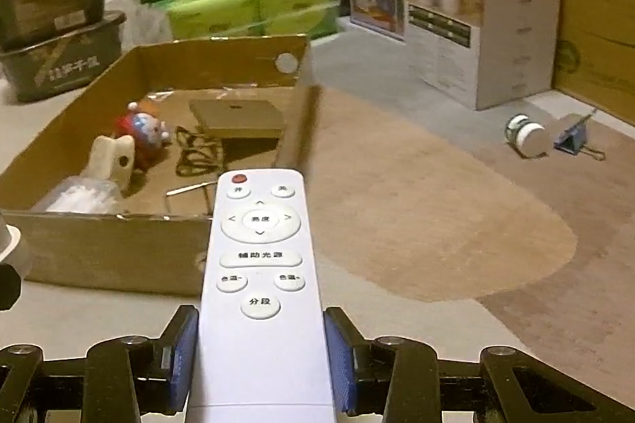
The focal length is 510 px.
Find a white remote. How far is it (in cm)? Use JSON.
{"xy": [259, 390], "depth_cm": 11.5}
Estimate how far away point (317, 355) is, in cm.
12.3
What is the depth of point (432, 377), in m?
0.080
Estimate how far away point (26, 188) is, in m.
0.379
